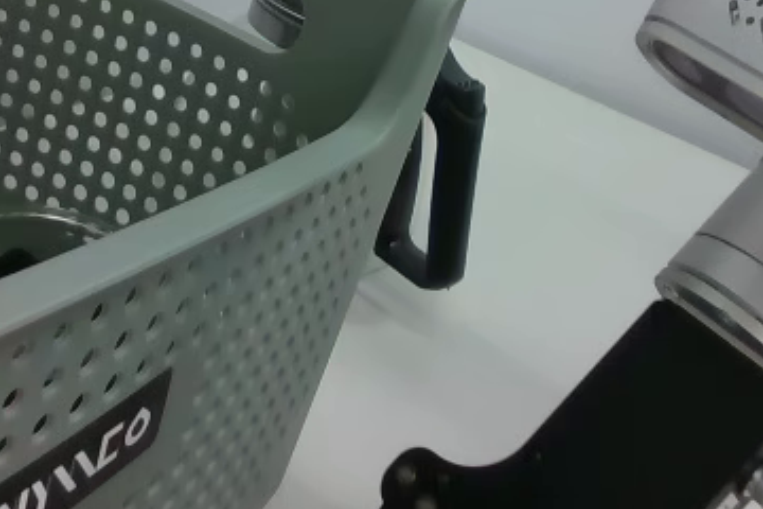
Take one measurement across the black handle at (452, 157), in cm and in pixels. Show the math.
Real size ≈ 9.2 cm
Opposite edges: (412, 280), (478, 80)
Size in pixels = √((478 - 412)² + (280 - 80)²) = 211 px
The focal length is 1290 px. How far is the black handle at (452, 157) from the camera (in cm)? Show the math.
Depth = focal length × real size / size in pixels = 1290 × 9.2 / 211 = 56.2 cm
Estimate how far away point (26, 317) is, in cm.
20.5
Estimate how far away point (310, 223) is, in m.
0.322
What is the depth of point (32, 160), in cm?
48.5
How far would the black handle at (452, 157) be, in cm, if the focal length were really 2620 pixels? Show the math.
Depth = focal length × real size / size in pixels = 2620 × 9.2 / 211 = 114.2 cm
